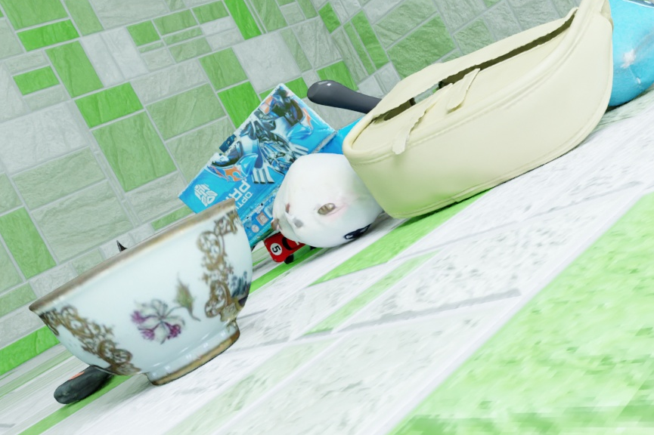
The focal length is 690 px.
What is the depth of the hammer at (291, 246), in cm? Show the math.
Edge pixels: (116, 243), (330, 143)
Actual span parallel to the image plane: about 33.1 cm
Apparent span = sqrt((330 - 116)^2 + (243 - 143)^2) = 236 px
Distance from the camera = focal length * actual span / apparent span = 690 * 33.1 / 236 = 96.8 cm
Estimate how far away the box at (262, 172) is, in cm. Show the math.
Edge pixels: (297, 95), (193, 212)
Actual span parallel to the image plane: about 19.5 cm
Apparent span = sqrt((297 - 193)^2 + (212 - 95)^2) = 157 px
Distance from the camera = focal length * actual span / apparent span = 690 * 19.5 / 157 = 85.7 cm
